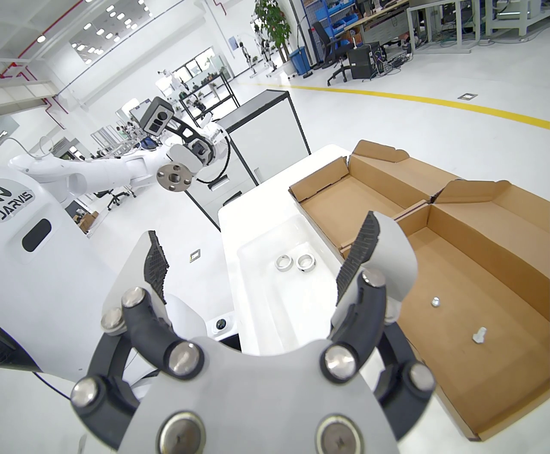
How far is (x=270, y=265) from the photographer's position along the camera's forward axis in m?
0.583

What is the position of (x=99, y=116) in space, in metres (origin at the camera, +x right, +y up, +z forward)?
(-4.154, 2.674, 5.130)

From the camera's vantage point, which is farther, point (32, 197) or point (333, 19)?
point (333, 19)

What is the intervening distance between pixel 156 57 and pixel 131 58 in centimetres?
57.2

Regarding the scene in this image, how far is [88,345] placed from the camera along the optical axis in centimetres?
35.3

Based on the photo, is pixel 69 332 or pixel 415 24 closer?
pixel 69 332

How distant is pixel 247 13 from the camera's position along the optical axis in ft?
15.339

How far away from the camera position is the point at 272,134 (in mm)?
1061

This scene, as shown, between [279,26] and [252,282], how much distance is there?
18.870ft

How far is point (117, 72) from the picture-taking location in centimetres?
479.1

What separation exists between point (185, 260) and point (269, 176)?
1.179 metres

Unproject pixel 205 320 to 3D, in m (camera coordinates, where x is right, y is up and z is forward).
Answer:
(-0.372, -0.635, 1.325)

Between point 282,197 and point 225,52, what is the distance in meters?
6.074

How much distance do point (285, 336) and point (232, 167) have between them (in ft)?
2.871

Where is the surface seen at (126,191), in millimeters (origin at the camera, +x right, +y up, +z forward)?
(-2851, 616, 4328)

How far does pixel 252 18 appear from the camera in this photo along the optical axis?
470.6 centimetres

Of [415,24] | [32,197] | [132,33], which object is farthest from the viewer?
[132,33]

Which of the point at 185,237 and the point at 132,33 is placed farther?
the point at 132,33

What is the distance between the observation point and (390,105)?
2225 millimetres

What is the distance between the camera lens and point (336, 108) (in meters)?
2.783

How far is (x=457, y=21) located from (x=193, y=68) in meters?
5.283

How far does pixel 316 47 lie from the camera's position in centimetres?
414.6

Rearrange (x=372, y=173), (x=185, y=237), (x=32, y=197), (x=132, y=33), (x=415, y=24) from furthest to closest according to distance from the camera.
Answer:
1. (x=132, y=33)
2. (x=415, y=24)
3. (x=185, y=237)
4. (x=372, y=173)
5. (x=32, y=197)
